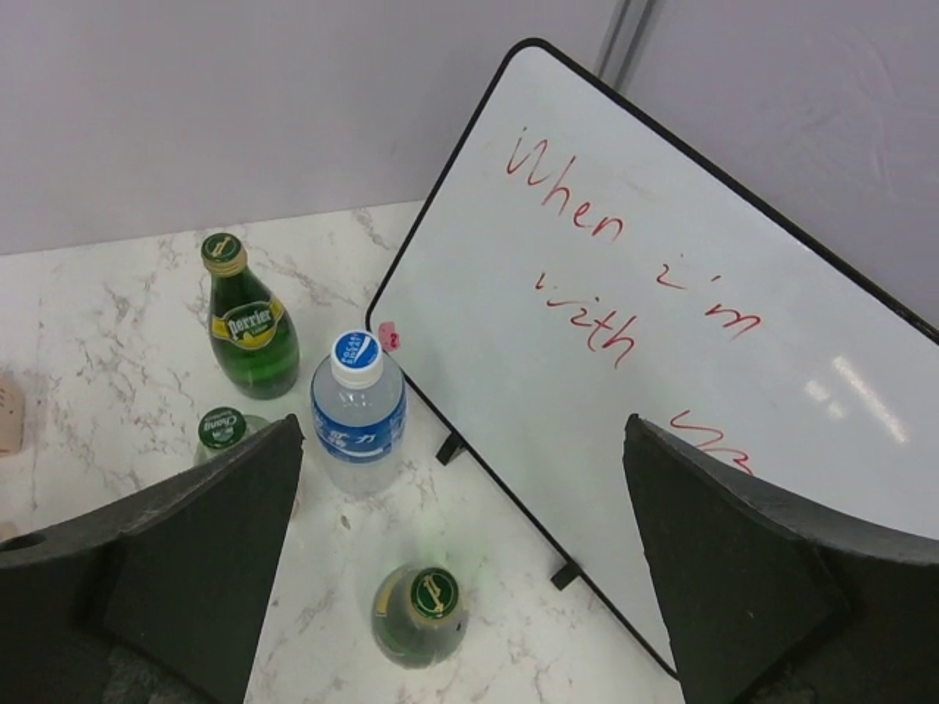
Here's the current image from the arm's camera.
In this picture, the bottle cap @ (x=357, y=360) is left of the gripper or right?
left
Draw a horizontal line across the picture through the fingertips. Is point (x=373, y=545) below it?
yep
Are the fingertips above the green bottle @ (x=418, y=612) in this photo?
yep
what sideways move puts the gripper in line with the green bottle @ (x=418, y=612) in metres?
left: 0.022 m
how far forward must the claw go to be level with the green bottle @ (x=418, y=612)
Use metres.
0.007 m
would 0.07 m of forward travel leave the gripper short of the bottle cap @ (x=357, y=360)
yep
